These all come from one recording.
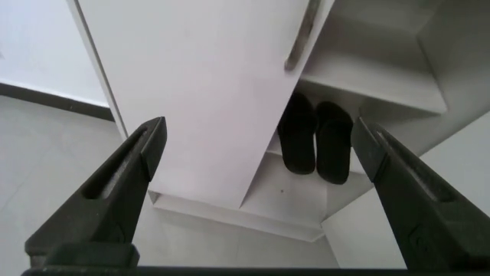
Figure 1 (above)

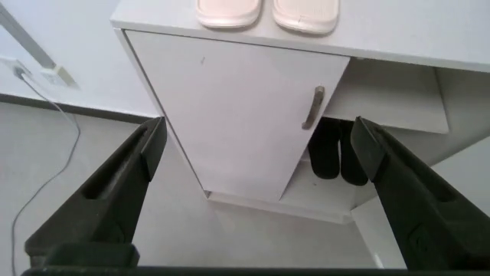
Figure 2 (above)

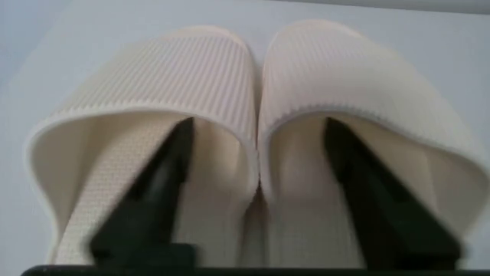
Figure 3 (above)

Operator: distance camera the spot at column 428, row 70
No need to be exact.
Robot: about 8 inches
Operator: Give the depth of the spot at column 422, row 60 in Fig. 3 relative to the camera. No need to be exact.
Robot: about 8 inches
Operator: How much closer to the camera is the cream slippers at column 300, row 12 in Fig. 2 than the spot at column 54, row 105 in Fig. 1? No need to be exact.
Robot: 25 inches
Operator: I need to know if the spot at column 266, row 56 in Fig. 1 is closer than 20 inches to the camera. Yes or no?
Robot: yes
